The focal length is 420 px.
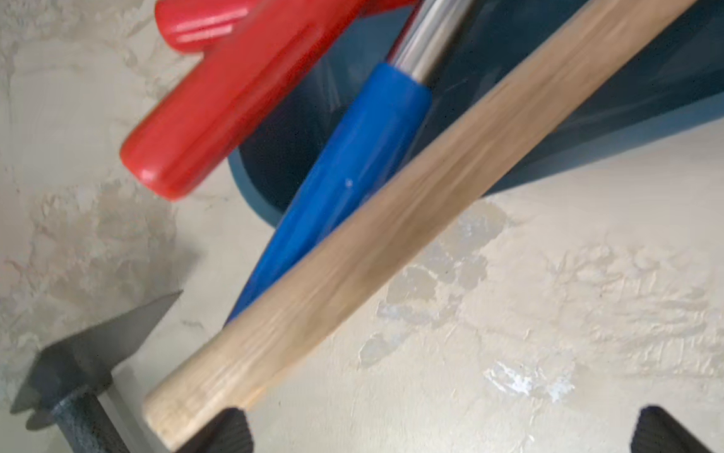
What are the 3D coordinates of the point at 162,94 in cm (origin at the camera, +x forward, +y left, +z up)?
(33.7, 14.0, 9.1)

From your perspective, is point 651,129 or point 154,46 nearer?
point 651,129

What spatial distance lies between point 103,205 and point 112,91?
0.080m

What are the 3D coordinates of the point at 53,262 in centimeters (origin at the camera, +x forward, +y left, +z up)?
(38.1, 22.9, -2.3)

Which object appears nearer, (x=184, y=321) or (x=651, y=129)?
(x=651, y=129)

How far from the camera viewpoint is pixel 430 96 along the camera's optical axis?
0.503 feet

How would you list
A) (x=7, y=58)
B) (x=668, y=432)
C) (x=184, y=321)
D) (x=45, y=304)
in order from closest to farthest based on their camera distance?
(x=668, y=432)
(x=184, y=321)
(x=45, y=304)
(x=7, y=58)

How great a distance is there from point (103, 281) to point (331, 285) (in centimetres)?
28.3

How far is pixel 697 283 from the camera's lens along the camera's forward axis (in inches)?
7.20

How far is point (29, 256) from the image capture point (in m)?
0.393

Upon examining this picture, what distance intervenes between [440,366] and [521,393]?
46 millimetres

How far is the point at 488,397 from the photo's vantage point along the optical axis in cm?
22.8

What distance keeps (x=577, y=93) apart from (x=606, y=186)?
96mm

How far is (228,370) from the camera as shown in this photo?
0.461 feet

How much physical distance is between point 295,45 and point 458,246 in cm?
13.5

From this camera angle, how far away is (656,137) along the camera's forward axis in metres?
0.132

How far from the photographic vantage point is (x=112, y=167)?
1.172 ft

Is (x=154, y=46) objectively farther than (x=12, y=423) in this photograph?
No

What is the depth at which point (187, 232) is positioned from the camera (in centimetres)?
32.4

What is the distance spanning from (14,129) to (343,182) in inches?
14.94

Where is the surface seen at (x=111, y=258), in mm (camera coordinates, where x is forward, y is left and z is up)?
(354, 177, -19)

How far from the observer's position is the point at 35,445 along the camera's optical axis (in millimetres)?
382

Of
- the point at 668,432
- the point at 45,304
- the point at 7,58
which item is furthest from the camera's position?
the point at 7,58
